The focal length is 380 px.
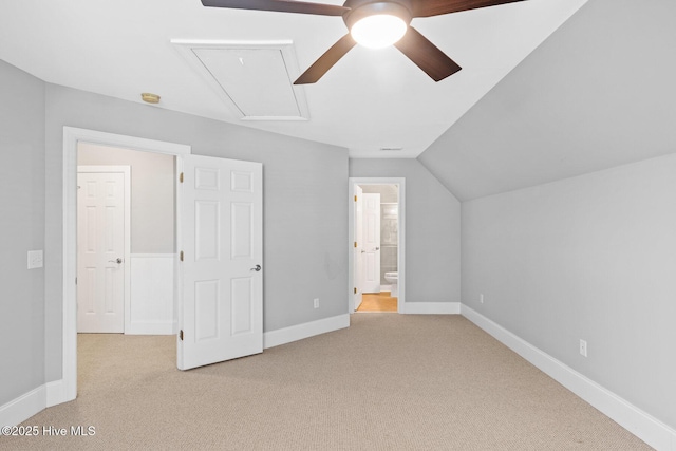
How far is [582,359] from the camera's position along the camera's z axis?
2.95 metres

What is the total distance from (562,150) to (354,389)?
2.53 m

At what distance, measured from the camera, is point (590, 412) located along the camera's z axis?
8.85 feet

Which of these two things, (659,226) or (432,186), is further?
(432,186)

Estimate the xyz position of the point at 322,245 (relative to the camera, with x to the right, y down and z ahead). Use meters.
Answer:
(-0.20, 0.26, 4.86)

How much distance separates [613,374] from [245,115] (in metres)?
3.74

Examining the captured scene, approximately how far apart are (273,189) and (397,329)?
2458 mm

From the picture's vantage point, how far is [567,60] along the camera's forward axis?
7.23 feet

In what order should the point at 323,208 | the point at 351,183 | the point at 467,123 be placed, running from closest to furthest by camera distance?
the point at 467,123
the point at 323,208
the point at 351,183

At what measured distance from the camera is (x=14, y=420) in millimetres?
2564

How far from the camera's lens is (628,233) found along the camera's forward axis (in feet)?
8.33

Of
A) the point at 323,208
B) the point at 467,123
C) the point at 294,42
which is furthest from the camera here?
the point at 323,208

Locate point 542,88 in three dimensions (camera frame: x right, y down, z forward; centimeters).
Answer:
(139, -93, 254)

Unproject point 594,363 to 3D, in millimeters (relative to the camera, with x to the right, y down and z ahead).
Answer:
(1929, 1042, 2826)

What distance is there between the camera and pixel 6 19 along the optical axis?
203 cm

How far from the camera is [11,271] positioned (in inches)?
103

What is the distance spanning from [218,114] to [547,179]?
3.19 meters

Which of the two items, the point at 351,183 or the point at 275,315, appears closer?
the point at 275,315

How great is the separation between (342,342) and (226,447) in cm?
224

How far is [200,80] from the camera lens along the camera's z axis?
113 inches

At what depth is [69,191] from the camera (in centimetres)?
295

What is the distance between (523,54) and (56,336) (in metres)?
3.91

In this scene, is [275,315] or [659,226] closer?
[659,226]
